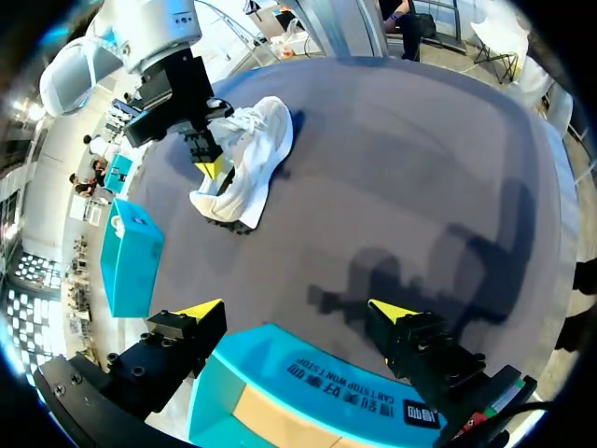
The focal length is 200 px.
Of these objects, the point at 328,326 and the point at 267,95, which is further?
the point at 267,95

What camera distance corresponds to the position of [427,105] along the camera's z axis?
10.22 inches

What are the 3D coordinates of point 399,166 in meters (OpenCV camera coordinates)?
(0.160, -0.096, 0.266)

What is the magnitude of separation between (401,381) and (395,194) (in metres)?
0.28

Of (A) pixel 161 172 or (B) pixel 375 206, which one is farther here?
(A) pixel 161 172

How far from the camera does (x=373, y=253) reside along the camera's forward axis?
258 millimetres

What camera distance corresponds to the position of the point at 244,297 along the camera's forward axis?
328 millimetres

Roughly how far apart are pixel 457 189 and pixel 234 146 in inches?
13.71

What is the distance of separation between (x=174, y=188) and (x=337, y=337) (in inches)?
23.10

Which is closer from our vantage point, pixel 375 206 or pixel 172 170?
pixel 375 206

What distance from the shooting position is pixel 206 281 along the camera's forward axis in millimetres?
376

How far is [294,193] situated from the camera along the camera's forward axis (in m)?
0.33

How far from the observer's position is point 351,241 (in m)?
0.28

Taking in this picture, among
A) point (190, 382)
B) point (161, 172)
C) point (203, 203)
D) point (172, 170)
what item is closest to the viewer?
point (203, 203)

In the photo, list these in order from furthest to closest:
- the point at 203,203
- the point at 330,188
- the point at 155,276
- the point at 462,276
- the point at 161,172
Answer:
the point at 161,172 → the point at 155,276 → the point at 330,188 → the point at 203,203 → the point at 462,276

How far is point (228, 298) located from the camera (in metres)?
0.34

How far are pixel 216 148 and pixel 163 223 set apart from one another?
0.41 m

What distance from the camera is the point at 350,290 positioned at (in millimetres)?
260

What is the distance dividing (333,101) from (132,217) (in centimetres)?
65.5

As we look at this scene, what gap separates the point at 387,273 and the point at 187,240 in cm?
43.4

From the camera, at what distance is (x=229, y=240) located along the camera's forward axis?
370mm

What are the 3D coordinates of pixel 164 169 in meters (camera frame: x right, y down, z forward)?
(-0.500, -0.224, 0.602)

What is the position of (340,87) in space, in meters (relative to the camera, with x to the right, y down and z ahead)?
(0.098, -0.313, 0.347)
